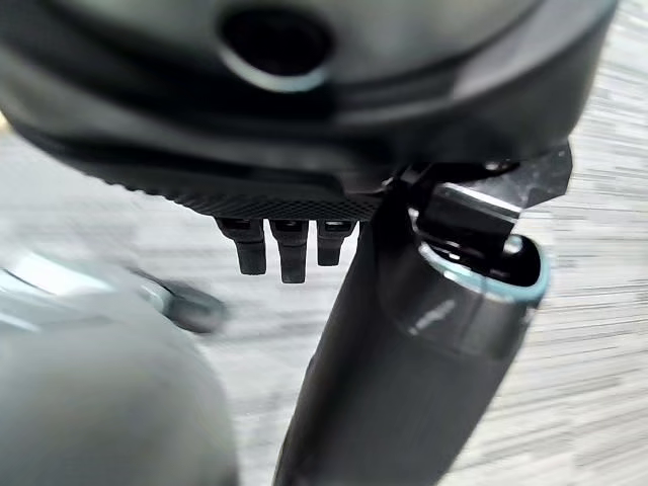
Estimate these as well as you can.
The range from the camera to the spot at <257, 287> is 22 in.
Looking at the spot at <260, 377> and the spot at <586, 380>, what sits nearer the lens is the spot at <260, 377>.
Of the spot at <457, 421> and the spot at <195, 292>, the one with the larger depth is the spot at <195, 292>.
